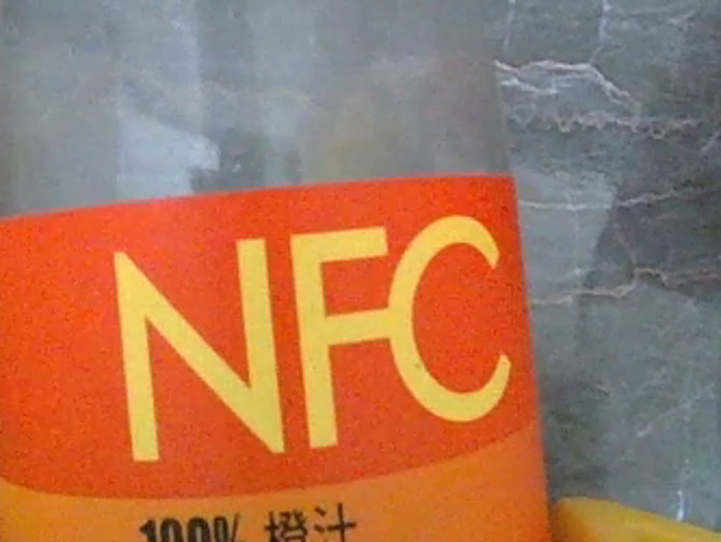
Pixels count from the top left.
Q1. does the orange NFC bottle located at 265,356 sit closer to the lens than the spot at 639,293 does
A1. Yep.

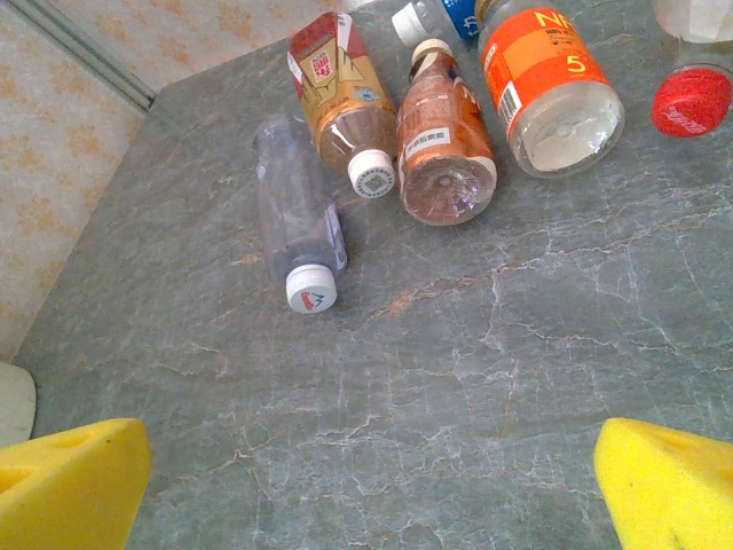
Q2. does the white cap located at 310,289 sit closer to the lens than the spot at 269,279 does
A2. Yep.

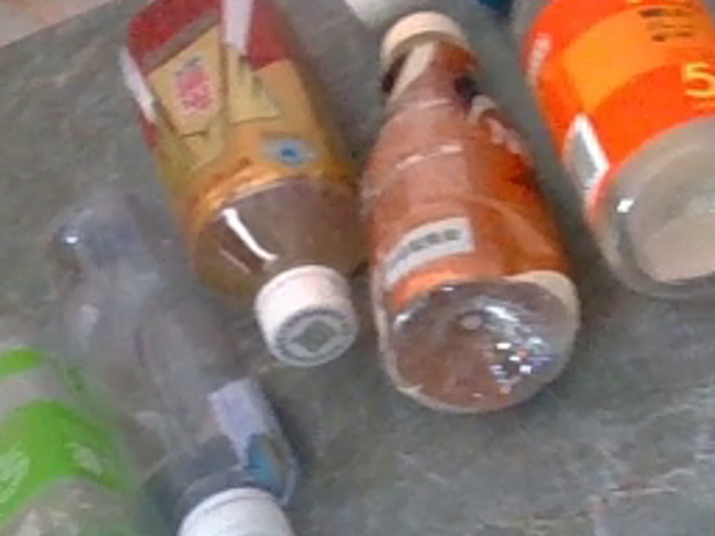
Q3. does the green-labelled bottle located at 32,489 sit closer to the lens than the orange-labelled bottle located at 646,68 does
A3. Nope.

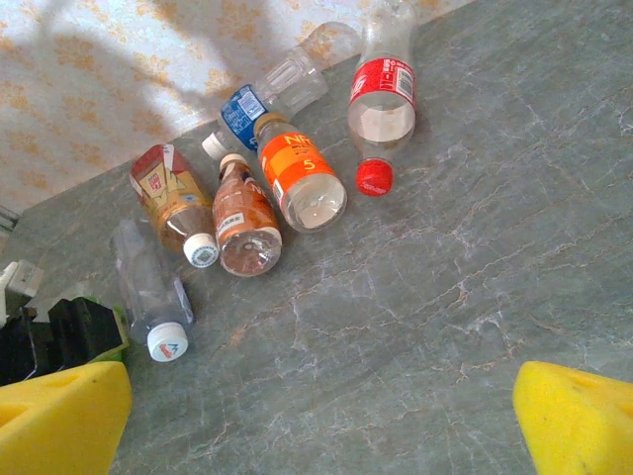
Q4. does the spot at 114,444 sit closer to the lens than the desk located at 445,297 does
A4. Yep.

